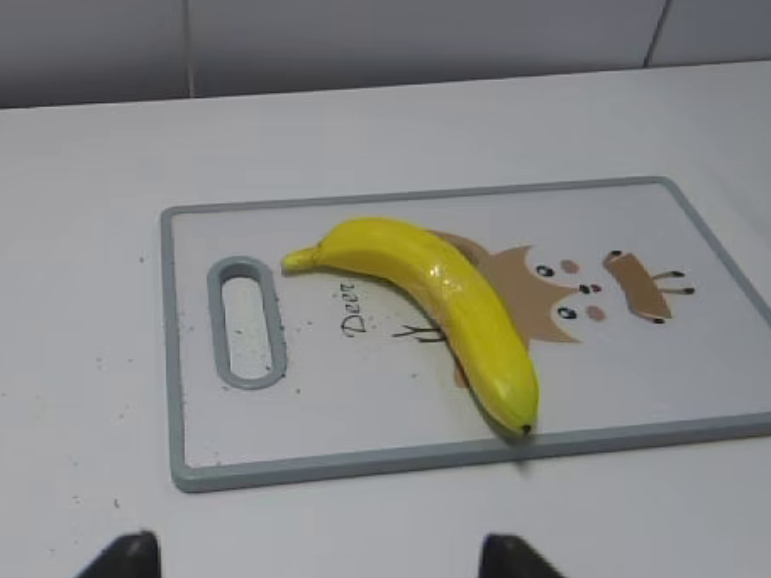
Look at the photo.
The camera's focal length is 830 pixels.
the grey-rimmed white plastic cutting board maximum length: 364 millimetres.
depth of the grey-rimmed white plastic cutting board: 473 millimetres.
